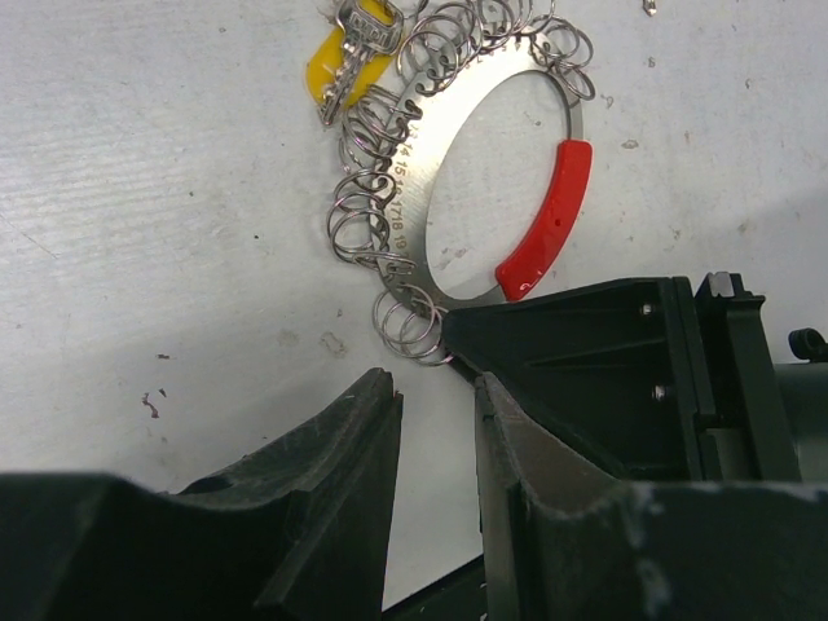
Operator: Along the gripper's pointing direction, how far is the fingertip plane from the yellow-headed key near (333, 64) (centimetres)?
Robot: Looks like 11.6 cm.
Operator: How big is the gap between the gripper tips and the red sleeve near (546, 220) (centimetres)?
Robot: It measures 12.4 cm.
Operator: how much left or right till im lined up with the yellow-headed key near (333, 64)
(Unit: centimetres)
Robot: My estimate is 3.9 cm to the left.
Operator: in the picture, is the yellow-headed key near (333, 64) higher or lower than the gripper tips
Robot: The yellow-headed key near (333, 64) is higher in the picture.
